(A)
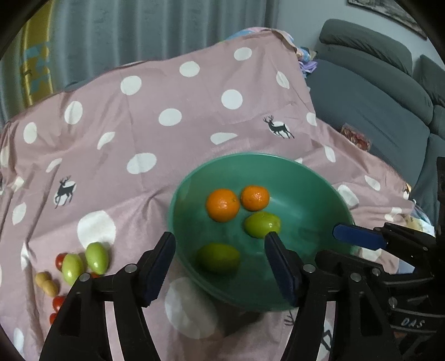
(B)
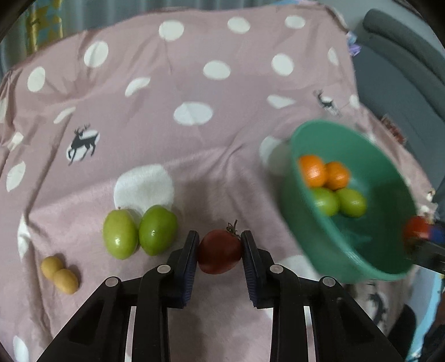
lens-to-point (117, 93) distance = 32.5cm.
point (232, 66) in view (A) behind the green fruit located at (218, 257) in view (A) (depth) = 29.9cm.
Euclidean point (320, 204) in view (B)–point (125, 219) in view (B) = 19.6cm.
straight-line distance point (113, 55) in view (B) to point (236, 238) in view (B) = 48.1cm.
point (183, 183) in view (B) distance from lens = 18.6cm.
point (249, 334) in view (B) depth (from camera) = 11.0cm.
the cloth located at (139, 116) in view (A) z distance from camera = 43.1cm.
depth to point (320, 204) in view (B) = 16.9cm.
